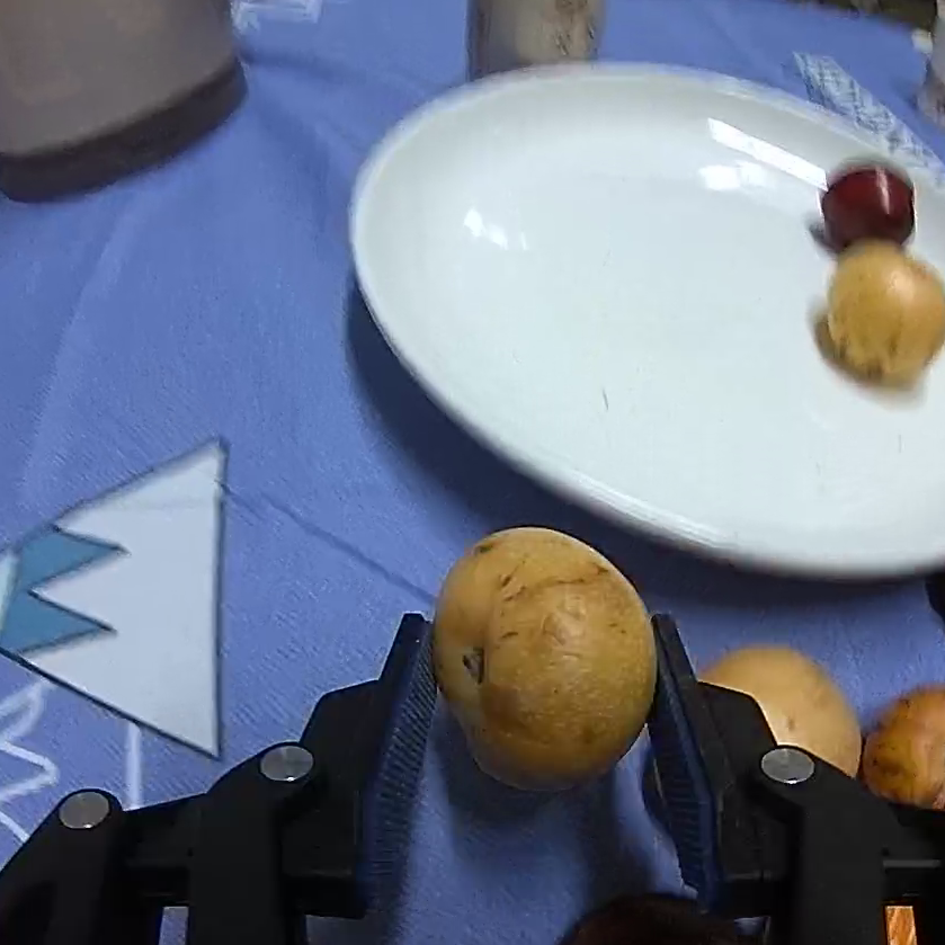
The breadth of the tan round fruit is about 3.6 cm.
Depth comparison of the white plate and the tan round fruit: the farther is the white plate.
